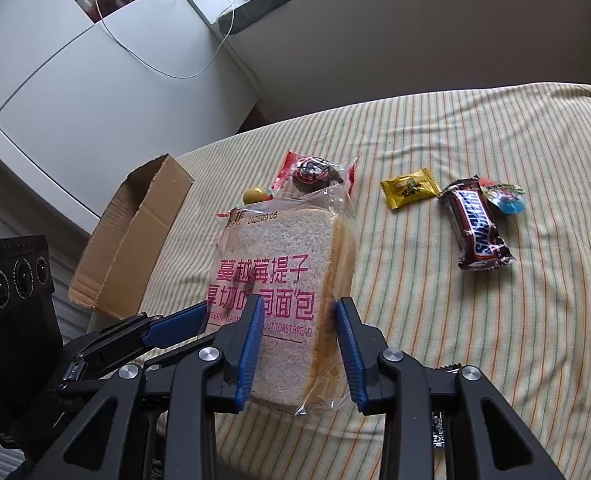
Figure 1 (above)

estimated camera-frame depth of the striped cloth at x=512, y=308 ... 4.9 inches
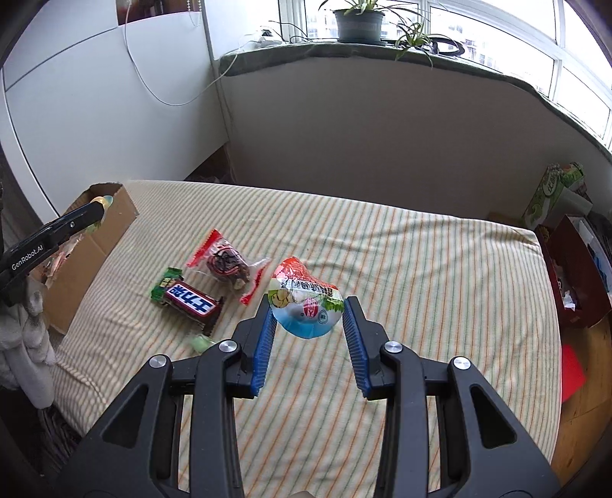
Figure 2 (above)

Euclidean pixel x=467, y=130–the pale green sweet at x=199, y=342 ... 28.4 inches
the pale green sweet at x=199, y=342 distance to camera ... 7.1 inches
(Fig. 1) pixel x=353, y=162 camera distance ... 9.3 inches
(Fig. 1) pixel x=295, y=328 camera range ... 4.4 inches
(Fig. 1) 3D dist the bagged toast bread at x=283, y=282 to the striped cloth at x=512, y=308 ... 5.7 inches
